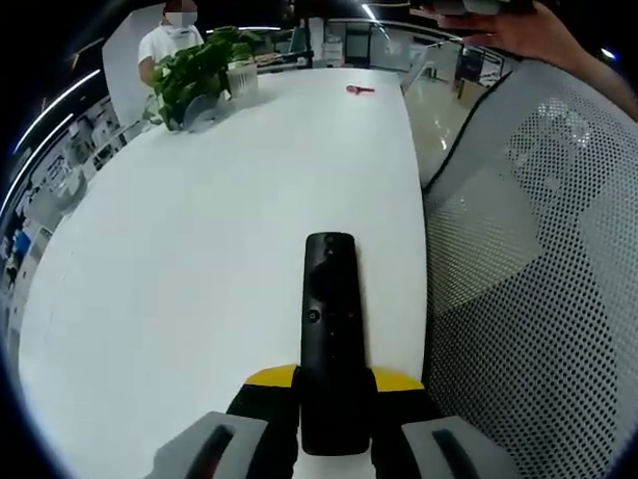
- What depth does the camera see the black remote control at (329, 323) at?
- 12.0 centimeters.
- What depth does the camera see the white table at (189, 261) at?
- 18.2 centimeters.
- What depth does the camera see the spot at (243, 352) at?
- 12.9 centimeters.
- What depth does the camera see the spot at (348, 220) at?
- 19.8 centimeters.
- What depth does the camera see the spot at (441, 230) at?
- 18.7 centimeters.
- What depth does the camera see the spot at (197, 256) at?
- 18.5 centimeters.
